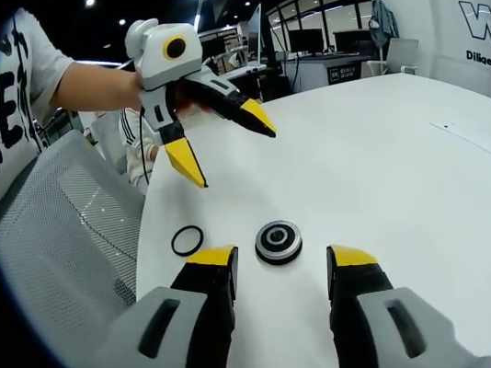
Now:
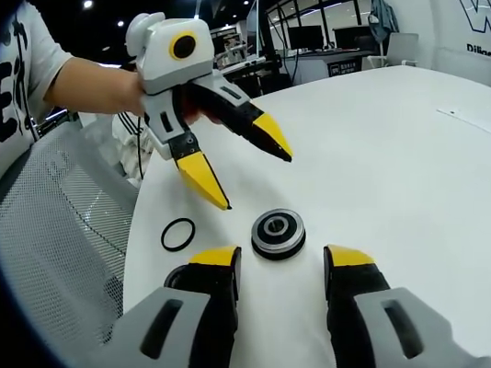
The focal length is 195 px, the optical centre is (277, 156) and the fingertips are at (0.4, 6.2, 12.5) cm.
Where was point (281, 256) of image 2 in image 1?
[281, 261]
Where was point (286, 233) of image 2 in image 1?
[285, 242]
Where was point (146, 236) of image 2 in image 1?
[155, 242]
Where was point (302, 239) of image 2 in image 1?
[299, 247]
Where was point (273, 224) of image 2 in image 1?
[274, 235]
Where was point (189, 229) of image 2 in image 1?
[198, 236]
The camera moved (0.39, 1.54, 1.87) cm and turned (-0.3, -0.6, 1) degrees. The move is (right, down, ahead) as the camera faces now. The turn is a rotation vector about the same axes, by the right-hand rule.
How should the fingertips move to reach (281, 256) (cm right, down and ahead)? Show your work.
In image 1: (281, 261)
Lens distortion: too large to triangulate
Depth by eye ~ 13.0 cm
Right of the camera ~ 0.3 cm
Down from the camera ~ 7.3 cm
From the fingertips = (right, down, depth) - fingertips = (0.3, 7.3, 13.0) - (0.4, 6.2, 12.5) = (-0.1, 1.1, 0.5) cm
Between the fingers? maybe
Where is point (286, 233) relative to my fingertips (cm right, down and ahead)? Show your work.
In image 1: (285, 242)
Lens distortion: small
Corrected for the turn = (285, 242) rotated by (0.3, 0.6, -1) degrees = (289, 241)
Parallax in y = 241 - 233 = 8 px, too small to triangulate
Depth by eye ~ 13.5 cm
Right of the camera ~ 0.7 cm
Down from the camera ~ 5.6 cm
From the fingertips = (right, down, depth) - fingertips = (0.7, 5.6, 13.5) - (0.4, 6.2, 12.5) = (0.3, -0.6, 1.0) cm
Between the fingers? maybe
